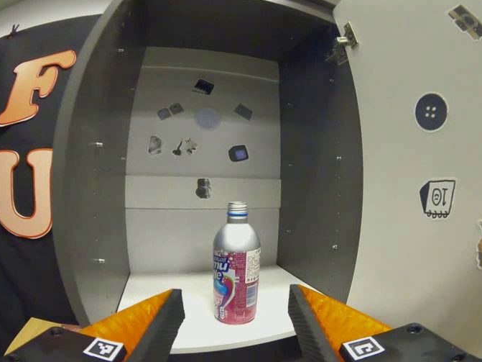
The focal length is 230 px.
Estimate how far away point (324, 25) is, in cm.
30.9
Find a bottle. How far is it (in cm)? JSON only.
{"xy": [235, 249], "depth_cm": 26.1}
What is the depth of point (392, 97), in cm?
21.4
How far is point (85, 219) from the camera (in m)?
0.20
